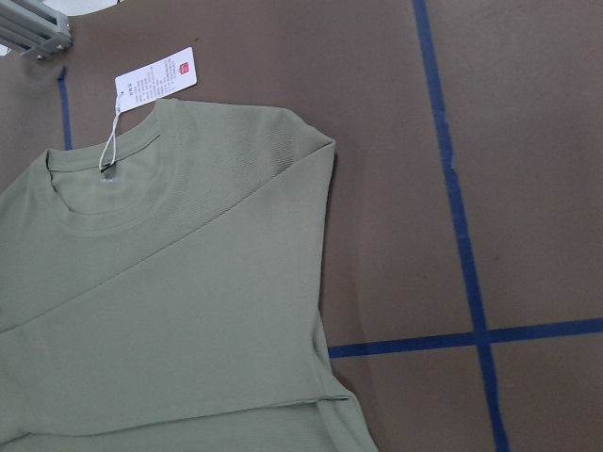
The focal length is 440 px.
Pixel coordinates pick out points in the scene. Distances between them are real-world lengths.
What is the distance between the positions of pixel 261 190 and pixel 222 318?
12.5 cm

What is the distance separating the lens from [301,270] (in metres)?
0.370

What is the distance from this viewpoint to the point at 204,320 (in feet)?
1.362

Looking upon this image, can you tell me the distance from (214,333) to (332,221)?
154mm

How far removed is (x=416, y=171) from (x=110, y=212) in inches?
12.68

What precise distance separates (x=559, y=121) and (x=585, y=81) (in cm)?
3.3

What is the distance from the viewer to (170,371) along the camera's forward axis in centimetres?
42.5

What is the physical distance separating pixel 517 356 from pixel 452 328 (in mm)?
49

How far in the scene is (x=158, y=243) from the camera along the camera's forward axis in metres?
0.443

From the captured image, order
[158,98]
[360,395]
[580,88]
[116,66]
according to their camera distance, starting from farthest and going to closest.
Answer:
1. [116,66]
2. [158,98]
3. [360,395]
4. [580,88]

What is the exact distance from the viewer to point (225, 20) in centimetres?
43.3

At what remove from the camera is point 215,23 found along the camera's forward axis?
1.433ft

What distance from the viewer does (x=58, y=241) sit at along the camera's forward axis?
0.493 metres

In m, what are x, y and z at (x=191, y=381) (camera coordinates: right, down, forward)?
(-0.105, 0.150, 0.414)

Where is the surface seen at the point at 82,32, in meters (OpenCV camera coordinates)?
(-0.254, -0.222, 0.501)

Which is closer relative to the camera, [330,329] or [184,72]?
[330,329]

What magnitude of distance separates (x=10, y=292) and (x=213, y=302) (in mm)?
282

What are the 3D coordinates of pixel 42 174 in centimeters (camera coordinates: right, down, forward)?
(-30.3, -5.8, 50.7)

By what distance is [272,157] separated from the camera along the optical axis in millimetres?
398

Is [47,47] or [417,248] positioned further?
[47,47]

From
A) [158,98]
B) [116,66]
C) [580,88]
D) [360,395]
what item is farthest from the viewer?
[116,66]

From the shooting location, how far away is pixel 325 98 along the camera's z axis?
0.389 m

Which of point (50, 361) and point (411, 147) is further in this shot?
point (50, 361)
